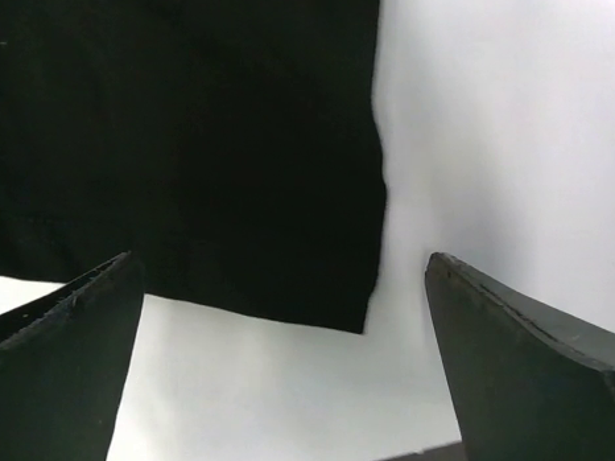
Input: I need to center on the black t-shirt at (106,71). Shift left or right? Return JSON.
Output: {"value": "left"}
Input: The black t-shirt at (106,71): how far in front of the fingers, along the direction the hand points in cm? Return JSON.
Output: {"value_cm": 5.4}
